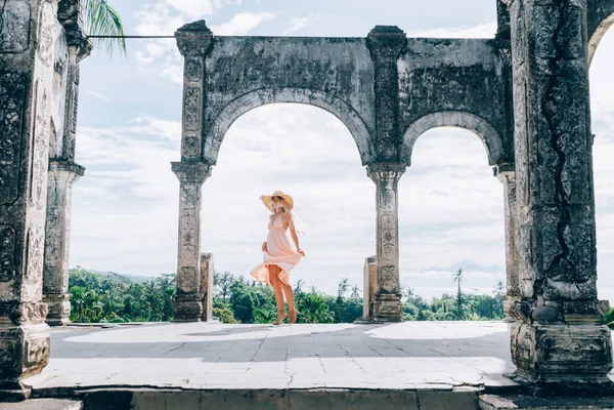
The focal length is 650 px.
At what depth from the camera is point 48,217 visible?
10.5 m

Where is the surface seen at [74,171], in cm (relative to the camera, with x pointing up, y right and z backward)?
(55, -386, -1073)

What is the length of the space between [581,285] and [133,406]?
9.35 feet

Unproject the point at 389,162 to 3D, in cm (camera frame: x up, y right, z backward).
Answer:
(76, 146, -1150)

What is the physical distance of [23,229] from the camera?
160 inches

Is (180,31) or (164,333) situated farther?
(180,31)

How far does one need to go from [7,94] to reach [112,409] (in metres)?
2.12

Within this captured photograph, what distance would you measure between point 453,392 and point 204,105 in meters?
8.95

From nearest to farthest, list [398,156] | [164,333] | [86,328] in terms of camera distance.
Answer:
[164,333], [86,328], [398,156]

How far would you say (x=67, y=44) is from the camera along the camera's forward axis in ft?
36.2

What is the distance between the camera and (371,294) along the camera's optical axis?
1152 centimetres

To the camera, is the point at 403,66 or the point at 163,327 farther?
the point at 403,66

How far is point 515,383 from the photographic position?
3.96 meters

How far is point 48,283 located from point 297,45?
604 cm

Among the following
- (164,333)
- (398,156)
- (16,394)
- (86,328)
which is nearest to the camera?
(16,394)

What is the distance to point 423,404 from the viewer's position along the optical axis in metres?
3.73

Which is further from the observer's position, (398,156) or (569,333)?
(398,156)

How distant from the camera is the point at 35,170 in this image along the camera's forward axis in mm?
4223

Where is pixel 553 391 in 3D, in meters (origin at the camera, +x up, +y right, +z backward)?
(-1.12, 1.49, -3.91)

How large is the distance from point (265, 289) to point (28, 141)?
6334 centimetres

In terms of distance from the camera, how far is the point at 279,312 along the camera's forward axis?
9539mm

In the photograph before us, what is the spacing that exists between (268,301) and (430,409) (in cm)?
5327

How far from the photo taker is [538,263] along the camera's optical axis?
420cm
